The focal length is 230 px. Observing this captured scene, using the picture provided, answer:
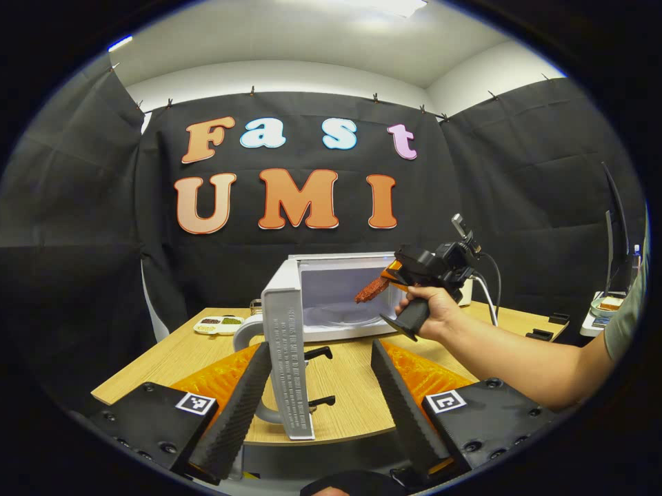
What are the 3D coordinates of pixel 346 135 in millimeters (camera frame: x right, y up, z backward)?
(96, 704, -1070)

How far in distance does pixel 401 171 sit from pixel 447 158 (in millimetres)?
396

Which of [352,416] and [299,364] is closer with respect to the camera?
[299,364]

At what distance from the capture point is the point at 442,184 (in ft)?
3.876

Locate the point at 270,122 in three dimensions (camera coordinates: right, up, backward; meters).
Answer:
(-0.305, 0.758, -0.965)

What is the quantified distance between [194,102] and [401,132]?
129.1 centimetres

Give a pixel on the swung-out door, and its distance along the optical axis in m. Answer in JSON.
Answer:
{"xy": [287, 365], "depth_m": 0.158}

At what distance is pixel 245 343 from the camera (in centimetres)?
16.4

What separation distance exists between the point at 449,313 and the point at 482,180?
1269 mm

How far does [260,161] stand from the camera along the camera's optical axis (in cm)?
94.2

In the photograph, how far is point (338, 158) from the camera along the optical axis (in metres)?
1.044

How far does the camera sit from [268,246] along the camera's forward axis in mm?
951

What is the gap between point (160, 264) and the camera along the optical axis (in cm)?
82.4

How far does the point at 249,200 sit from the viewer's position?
92.1 centimetres

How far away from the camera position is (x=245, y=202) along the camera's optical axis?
0.917 metres

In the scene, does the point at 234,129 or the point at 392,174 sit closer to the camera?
the point at 234,129

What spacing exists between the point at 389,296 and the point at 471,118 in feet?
5.112

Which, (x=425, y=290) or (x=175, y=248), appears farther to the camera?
(x=175, y=248)

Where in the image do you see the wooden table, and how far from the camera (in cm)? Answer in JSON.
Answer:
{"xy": [344, 386], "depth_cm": 32.1}
